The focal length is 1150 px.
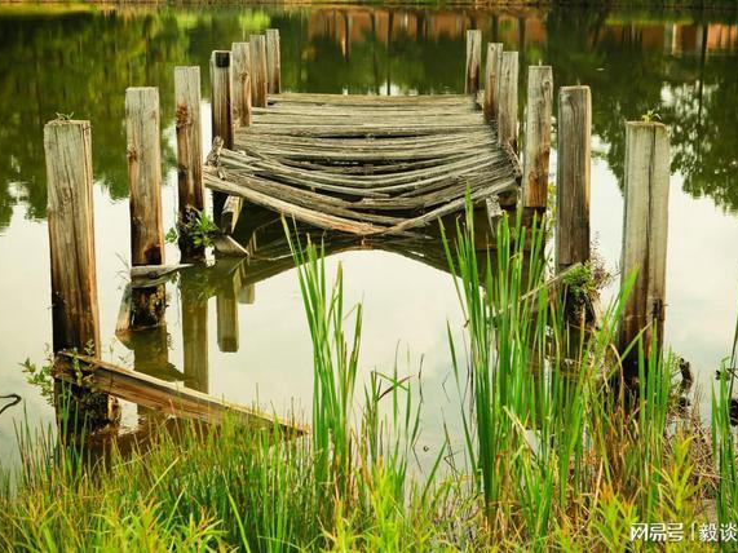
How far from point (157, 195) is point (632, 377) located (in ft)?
11.0

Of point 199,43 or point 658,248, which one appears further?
point 199,43

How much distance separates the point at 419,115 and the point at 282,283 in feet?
17.8

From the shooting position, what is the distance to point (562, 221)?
256 inches

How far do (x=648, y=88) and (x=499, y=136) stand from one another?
41.3ft

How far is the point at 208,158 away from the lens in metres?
10.4

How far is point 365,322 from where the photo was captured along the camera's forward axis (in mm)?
8055

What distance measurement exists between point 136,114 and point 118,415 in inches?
87.1

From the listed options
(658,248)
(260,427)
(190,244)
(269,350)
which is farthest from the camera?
(190,244)

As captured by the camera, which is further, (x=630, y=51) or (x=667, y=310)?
(x=630, y=51)

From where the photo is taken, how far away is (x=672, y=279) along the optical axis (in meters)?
9.23

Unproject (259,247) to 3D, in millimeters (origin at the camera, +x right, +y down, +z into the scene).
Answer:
(-949, -251, 9927)

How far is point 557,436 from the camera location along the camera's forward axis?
11.3ft

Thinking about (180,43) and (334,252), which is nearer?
(334,252)

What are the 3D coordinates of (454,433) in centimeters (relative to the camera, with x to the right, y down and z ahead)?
(43, 80, 586)

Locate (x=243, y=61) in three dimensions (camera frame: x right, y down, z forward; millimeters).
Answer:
(-1289, -2212, 11817)

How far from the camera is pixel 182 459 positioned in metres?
3.96

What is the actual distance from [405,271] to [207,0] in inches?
1350

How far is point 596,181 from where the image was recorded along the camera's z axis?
13.9m

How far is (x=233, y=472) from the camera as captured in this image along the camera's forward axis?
12.0 feet

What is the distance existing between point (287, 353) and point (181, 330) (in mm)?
879

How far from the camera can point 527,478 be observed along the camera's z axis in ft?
10.7

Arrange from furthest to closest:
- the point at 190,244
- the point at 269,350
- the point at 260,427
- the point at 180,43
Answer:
the point at 180,43
the point at 190,244
the point at 269,350
the point at 260,427
